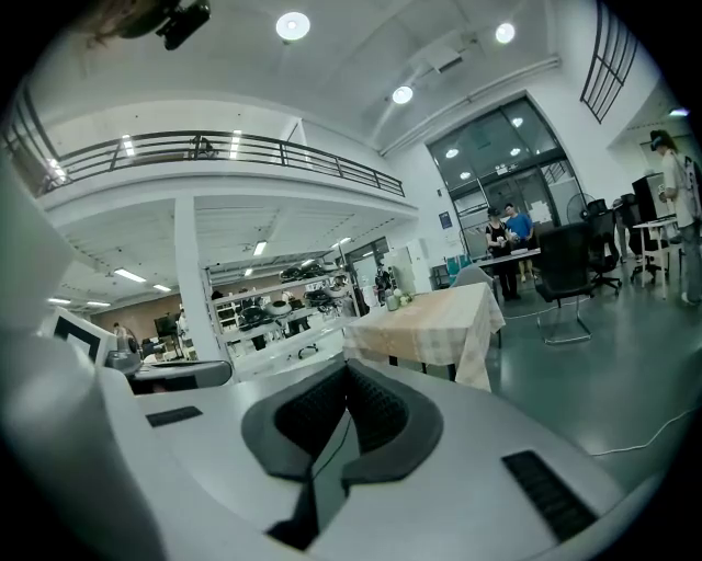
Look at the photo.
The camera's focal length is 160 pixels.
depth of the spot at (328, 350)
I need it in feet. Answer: 10.4 feet
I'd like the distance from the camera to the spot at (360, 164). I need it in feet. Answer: 12.2 feet
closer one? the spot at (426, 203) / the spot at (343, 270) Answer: The spot at (343, 270)
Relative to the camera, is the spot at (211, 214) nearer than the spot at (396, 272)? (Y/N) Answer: Y
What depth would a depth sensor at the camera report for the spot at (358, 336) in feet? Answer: 3.1 feet
